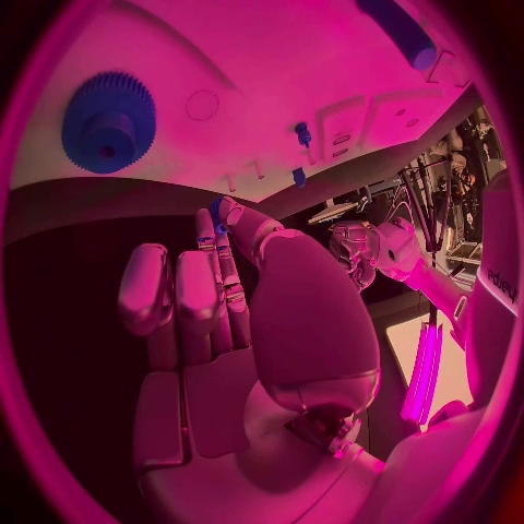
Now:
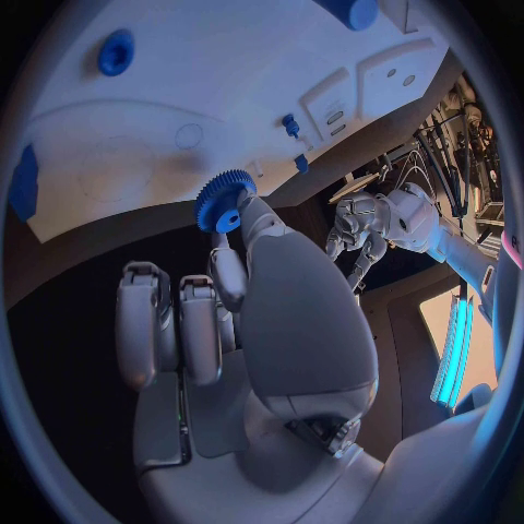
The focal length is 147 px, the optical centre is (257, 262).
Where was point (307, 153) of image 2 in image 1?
[307, 167]
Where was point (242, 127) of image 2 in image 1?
[259, 119]
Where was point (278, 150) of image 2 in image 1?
[282, 156]
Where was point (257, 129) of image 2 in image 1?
[271, 127]
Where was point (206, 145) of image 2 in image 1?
[218, 125]
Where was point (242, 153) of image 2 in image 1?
[249, 148]
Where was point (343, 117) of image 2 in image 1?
[348, 141]
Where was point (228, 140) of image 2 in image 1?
[241, 128]
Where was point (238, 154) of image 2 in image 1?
[245, 148]
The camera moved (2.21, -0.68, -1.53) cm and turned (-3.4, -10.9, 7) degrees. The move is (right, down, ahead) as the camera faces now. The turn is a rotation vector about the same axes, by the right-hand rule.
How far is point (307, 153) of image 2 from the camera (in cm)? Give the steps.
Same point in image 1: (307, 167)
Lens distortion: too large to triangulate
Estimated depth ~ 21.6 cm
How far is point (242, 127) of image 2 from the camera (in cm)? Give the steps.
Same point in image 1: (259, 119)
Lens distortion: too large to triangulate
Estimated depth ~ 11.4 cm
